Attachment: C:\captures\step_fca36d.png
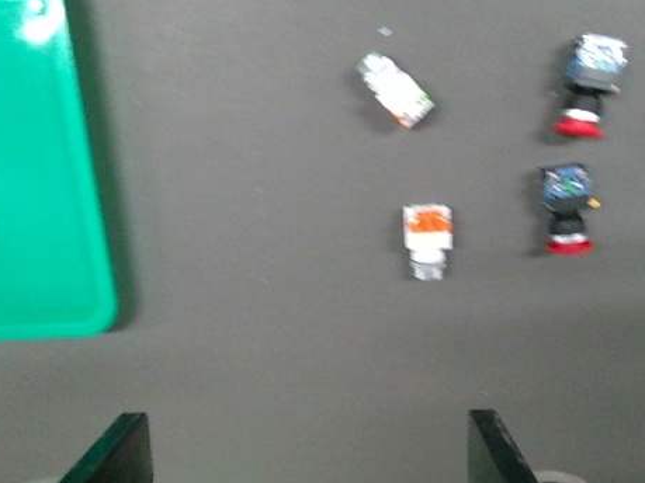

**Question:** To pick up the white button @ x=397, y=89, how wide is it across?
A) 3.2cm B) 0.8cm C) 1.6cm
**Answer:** A

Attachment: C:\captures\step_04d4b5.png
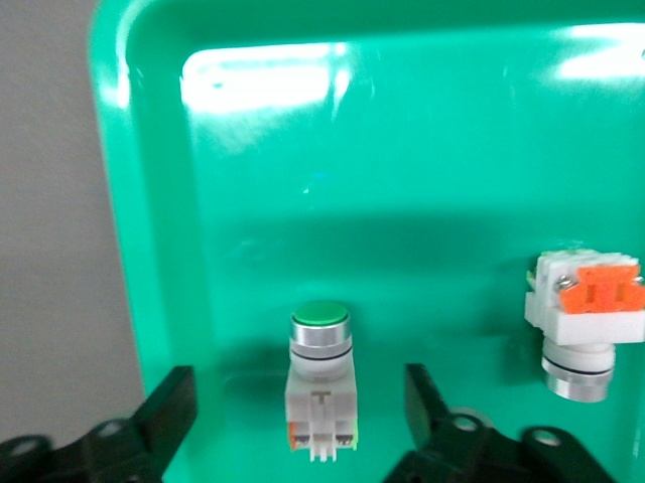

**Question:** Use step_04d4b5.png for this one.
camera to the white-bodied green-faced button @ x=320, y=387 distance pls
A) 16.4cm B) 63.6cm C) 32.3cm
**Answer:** A

